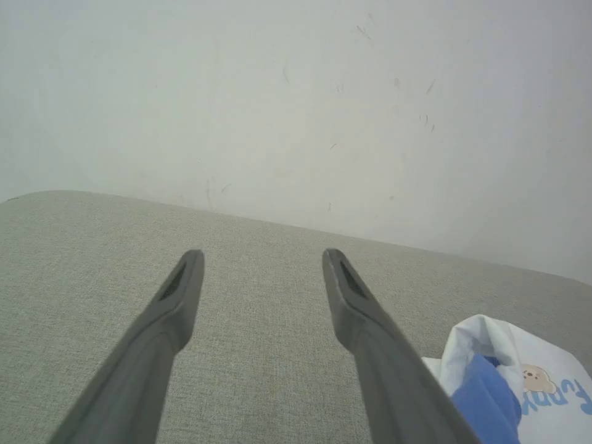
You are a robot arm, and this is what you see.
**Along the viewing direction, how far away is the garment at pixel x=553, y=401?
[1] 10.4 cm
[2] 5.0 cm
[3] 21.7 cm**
3

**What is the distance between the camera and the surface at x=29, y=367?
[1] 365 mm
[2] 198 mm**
2

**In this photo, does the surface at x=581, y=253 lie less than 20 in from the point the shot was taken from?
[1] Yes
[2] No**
2

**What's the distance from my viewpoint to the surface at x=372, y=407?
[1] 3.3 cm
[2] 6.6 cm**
2

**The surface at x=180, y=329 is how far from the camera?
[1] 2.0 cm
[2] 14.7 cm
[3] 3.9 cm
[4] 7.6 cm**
4

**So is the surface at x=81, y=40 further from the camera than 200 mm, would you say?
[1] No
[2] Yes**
2

